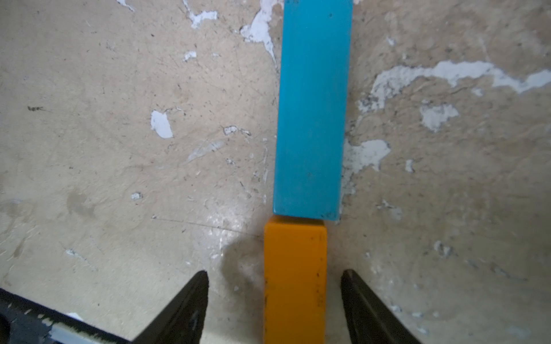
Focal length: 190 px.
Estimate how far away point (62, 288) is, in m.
0.128
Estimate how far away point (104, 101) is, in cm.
11.8
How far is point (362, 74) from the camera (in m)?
0.094
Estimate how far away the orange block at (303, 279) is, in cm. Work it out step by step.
Real size ~ 2.8 cm
Edges: (264, 279), (326, 280)
Size in pixels = sqrt((326 - 264)**2 + (280 - 279)**2) = 62 px
Depth = focal length * real size / size in pixels = 190 * 2.8 / 62 = 8.6 cm
